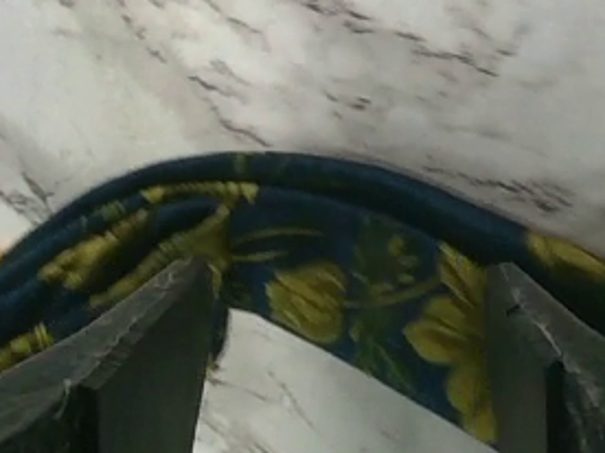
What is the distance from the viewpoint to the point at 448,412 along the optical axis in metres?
0.173

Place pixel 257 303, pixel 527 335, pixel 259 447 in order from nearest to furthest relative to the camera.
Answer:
pixel 527 335
pixel 257 303
pixel 259 447

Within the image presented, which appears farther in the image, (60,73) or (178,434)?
(60,73)

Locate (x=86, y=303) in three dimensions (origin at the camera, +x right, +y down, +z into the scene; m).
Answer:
(-0.038, 0.014, 0.159)

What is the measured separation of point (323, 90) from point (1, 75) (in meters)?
0.141

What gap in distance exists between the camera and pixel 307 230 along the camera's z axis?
0.176 metres

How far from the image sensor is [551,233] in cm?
15.4

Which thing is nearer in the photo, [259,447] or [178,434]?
[178,434]

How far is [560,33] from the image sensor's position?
0.139 meters

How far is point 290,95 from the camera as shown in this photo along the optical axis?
18.9cm

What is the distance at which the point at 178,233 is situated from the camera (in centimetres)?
17.3

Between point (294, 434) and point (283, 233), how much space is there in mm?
75

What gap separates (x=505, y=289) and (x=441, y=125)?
4.5cm

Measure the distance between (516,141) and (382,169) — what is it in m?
0.033

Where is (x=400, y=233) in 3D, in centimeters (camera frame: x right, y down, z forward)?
(1.9, 0.1, 16.5)

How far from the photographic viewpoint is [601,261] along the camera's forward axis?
145 millimetres

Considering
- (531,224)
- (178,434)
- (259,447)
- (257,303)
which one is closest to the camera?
(178,434)

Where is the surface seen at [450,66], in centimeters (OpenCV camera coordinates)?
(2.8, -3.0, 15.7)

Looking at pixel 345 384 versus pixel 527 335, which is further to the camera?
pixel 345 384

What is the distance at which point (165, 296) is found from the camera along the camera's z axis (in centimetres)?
13.0

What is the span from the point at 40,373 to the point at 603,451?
2.44 inches

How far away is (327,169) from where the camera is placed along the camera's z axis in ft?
0.581

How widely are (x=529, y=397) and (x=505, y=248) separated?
5.4 centimetres
